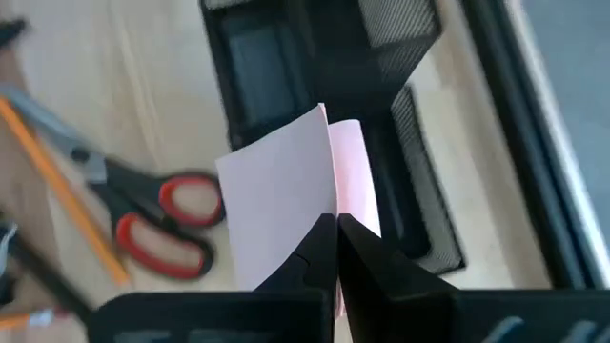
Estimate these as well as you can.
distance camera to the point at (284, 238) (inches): 5.1
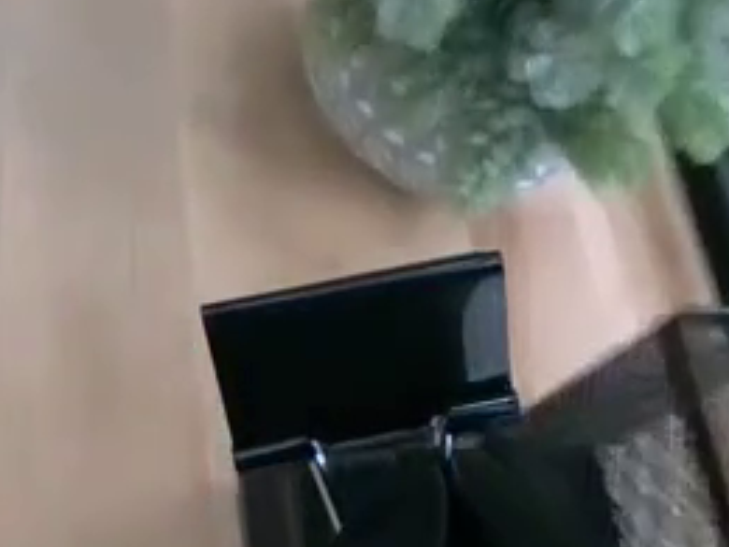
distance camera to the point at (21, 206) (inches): 8.7
